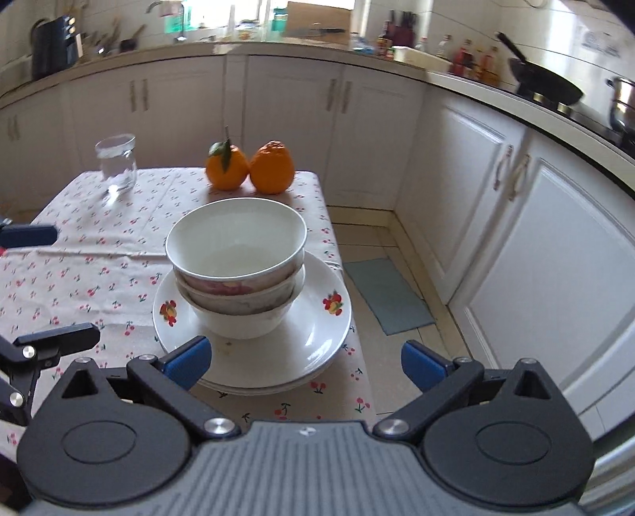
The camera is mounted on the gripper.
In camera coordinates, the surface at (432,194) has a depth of 41.8 inches.
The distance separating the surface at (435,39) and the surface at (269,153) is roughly 50.2 inches.
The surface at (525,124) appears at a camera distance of 20.9 inches.
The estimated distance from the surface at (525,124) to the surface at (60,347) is 35.8 inches.
